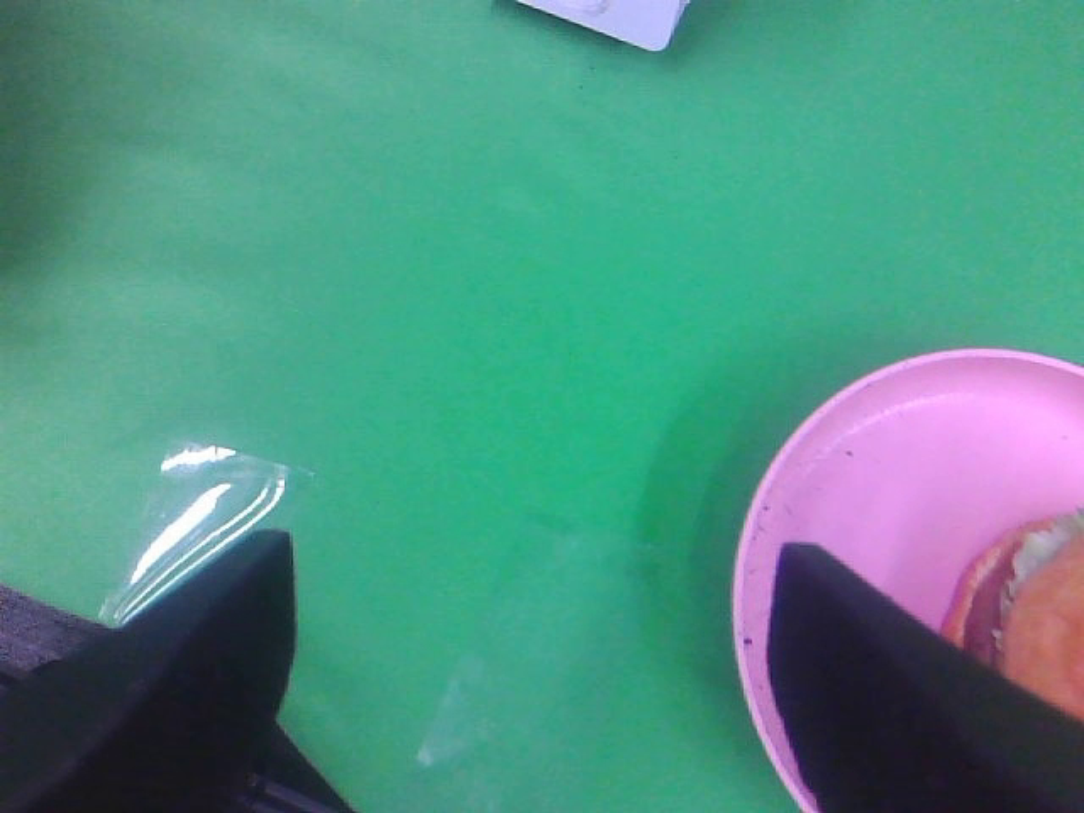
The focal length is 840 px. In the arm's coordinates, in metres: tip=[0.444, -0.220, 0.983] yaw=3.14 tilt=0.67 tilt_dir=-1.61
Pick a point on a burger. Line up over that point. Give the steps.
Burger: at (1037, 598)
Spot straight below the gripper: (513, 625)
Gap right in the image ≈ 0.165 m
Gap up in the image ≈ 0.007 m
Image right, in the arm's axes = (cos(yaw), sin(yaw)) = (cos(3.14), sin(3.14)) = (-1.000, 0.002)
Image up, in the arm's axes = (-sin(yaw), cos(yaw)) = (-0.002, -1.000)
Move = gap right × image right + gap up × image up = 0.165 × (-1.000, 0.002) + 0.007 × (-0.002, -1.000) = (-0.165, -0.007) m
Target = tip + move = (0.444, -0.220) + (-0.165, -0.007) = (0.279, -0.227) m
Length of the move = √((-0.165)² + (-0.007)²) = 0.165 m
Lined up already (within 0.02 m)? 0.165 ≥ 0.02, so no
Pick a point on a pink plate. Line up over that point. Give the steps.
Pink plate: at (881, 476)
Spot straight below the gripper: (513, 625)
Gap right in the image ≈ 0.152 m
Gap up in the image ≈ 0.059 m
Image right, in the arm's axes = (cos(yaw), sin(yaw)) = (cos(3.14), sin(3.14)) = (-1.000, 0.002)
Image up, in the arm's axes = (-sin(yaw), cos(yaw)) = (-0.002, -1.000)
Move = gap right × image right + gap up × image up = 0.152 × (-1.000, 0.002) + 0.059 × (-0.002, -1.000) = (-0.152, -0.059) m
Target = tip + move = (0.444, -0.220) + (-0.152, -0.059) = (0.292, -0.279) m
Length of the move = √((-0.152)² + (-0.059)²) = 0.163 m
Lined up already (within 0.02 m)? 0.163 ≥ 0.02, so no
